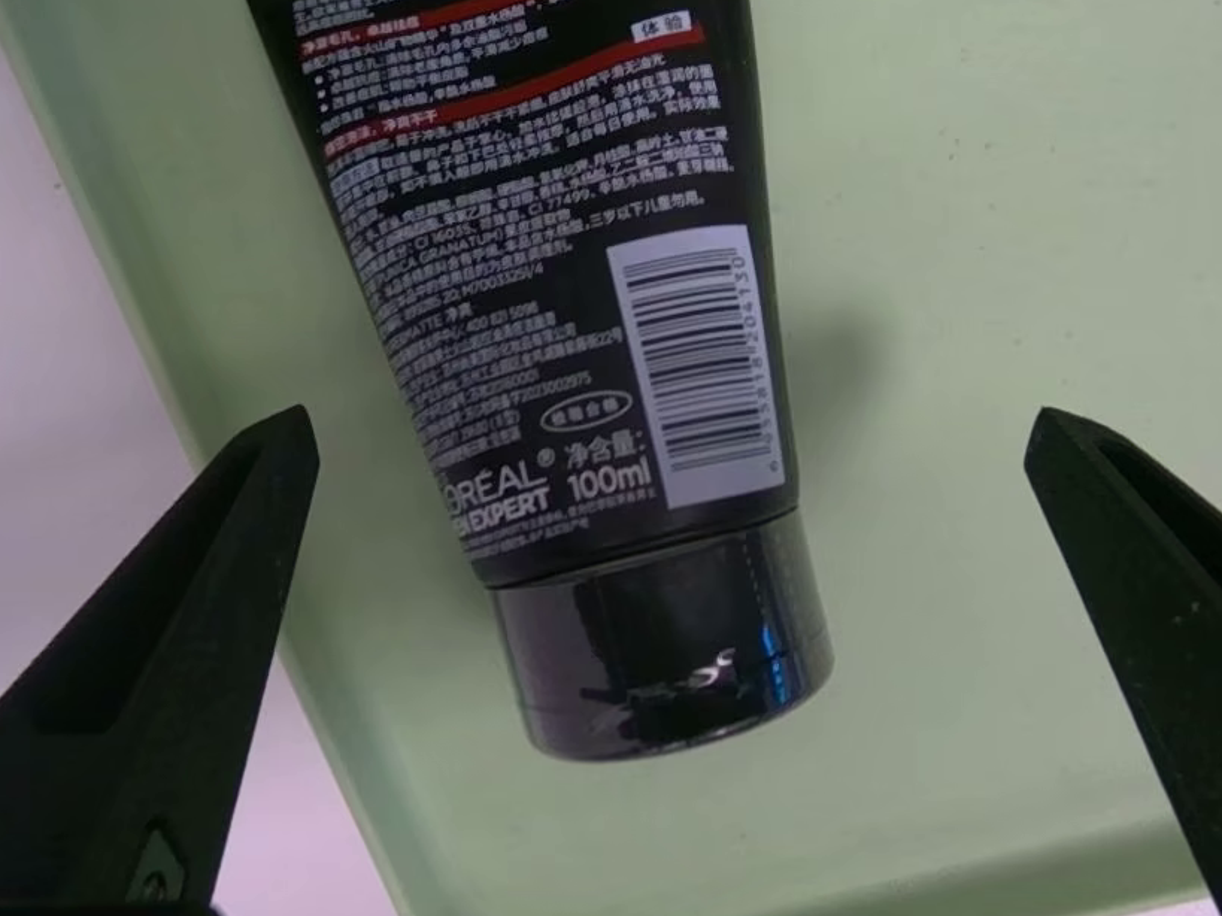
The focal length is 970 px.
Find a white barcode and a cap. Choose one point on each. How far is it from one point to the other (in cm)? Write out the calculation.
White barcode: at (685, 272), depth ≈ 12.8 cm
Cap: at (666, 642), depth ≈ 12.6 cm
Offset in the image plane ≈ 4.9 cm
Depth offset = 12.8 - 12.6 = 0.2 cm
Straight-line distance = √(offset in the image plane² + depth offset²) = √(4.9² + 0.2²) = 4.9 cm
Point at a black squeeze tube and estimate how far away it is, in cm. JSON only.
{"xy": [514, 60], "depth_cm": 14.0}
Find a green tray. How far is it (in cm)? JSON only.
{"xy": [1163, 145], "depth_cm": 14.9}
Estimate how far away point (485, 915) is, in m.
0.194
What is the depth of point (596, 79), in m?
0.135
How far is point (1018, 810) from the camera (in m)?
0.180
